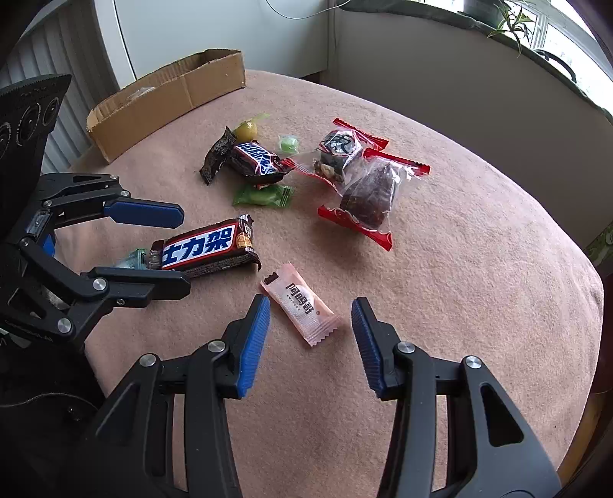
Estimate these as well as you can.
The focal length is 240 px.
Question: Of the two, point (x=345, y=379) and point (x=272, y=248), which one is farther back?
Answer: Point (x=272, y=248)

Question: Work out how much farther point (x=481, y=102) lies from the camera than point (x=130, y=243) does. In millimetres, please.
Answer: Roughly 259 millimetres

Question: Quick one: point (x=201, y=238) or point (x=488, y=231), which is farther out from the camera?
Answer: Point (x=488, y=231)

Question: Guess how far point (x=359, y=382) is from the lens. In millimetres, please.
Answer: Roughly 109 millimetres

Question: Not the pixel distance, the real one: how far is point (x=130, y=243) from point (x=345, y=379)? In millimetres, please.
Answer: Roughly 191 millimetres

